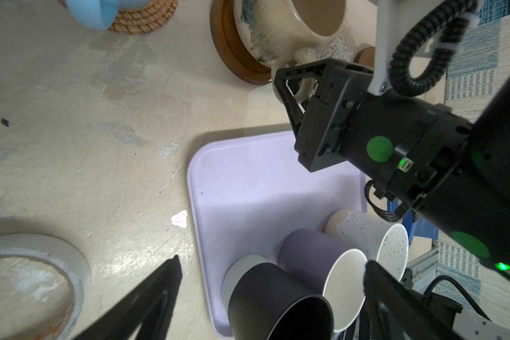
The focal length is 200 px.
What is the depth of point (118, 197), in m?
0.177
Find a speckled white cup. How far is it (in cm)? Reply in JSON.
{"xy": [360, 229], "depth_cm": 28.5}
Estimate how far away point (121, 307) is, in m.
0.064
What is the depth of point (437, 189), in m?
0.104
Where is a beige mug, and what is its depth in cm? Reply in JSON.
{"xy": [289, 21], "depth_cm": 15.4}
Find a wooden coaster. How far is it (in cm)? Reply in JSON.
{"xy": [236, 57], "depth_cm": 21.9}
